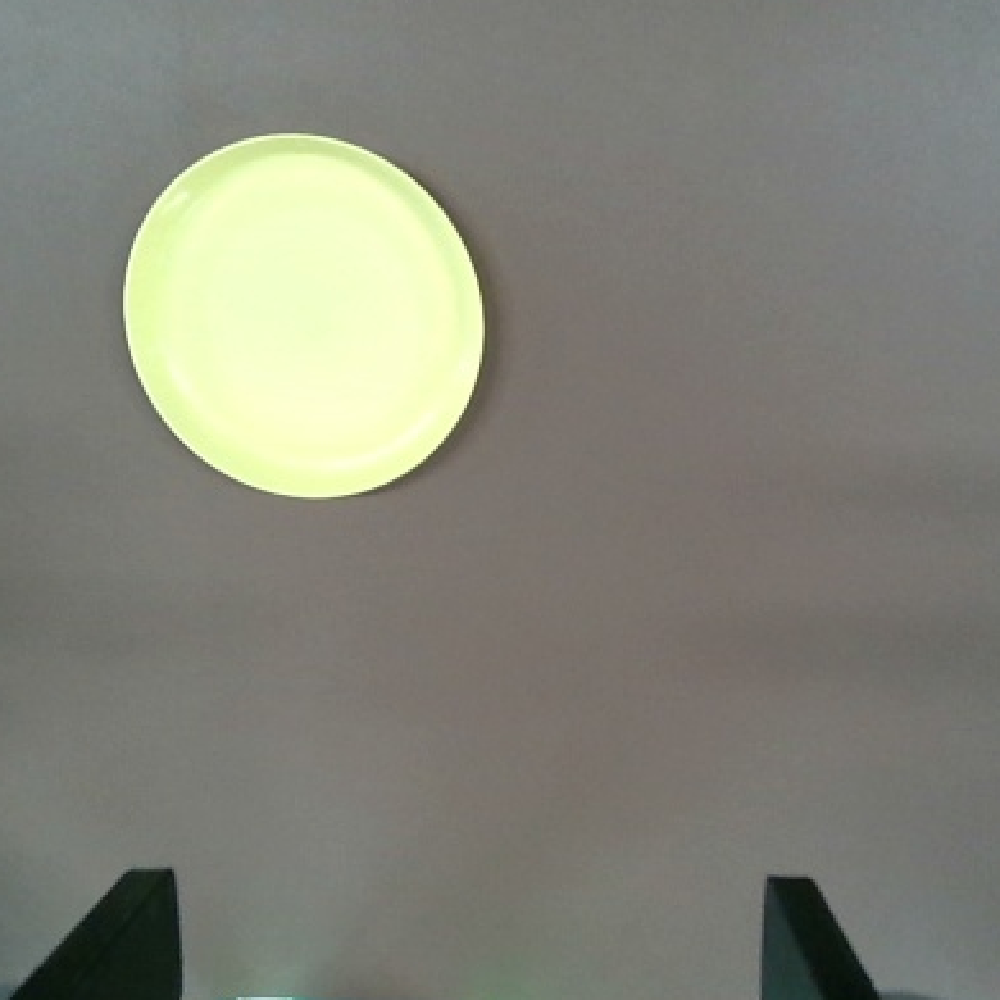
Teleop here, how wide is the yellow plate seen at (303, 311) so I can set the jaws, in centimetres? 18.4 centimetres.
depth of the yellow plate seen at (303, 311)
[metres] 0.525 metres.
